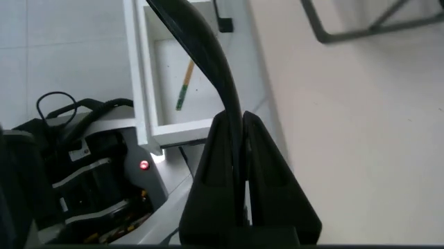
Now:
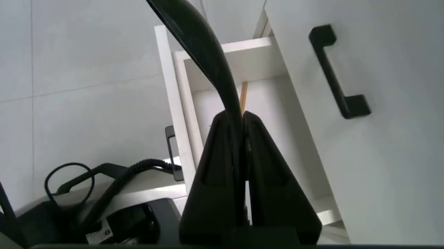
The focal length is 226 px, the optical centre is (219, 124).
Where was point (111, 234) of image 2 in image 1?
[89, 153]
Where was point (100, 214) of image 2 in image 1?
[80, 135]
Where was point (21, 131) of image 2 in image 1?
[16, 75]
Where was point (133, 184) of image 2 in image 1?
[107, 115]
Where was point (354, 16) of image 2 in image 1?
out of view
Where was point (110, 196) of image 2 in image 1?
[89, 122]
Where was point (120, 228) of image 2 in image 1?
[96, 149]
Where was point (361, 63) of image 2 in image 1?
out of view
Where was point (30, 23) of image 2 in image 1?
out of view
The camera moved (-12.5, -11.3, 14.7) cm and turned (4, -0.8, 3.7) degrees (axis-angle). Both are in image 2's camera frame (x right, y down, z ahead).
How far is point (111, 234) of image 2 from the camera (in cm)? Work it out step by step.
Same point in image 1: (89, 153)
Lens distortion: small
Without the rotation = (89, 153) rotated by (-4, 0.8, -3.7) degrees = (94, 177)
Disparity in y = 177 − 234 = -57 px
Pixels from centre = 177 − 124 = 53 px
Depth = (focal length × move down − pixels from centre × move ahead) / disparity = (226 × (-11.3) − 53 × 14.7) / (-57) = (-2553.8 − 779.1) / (-57) = -3332.9 / (-57) = 58.5 cm
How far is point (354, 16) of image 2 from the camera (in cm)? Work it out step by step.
Same point in image 1: out of view, so can't triangulate
Depth ≈ 19.4 cm
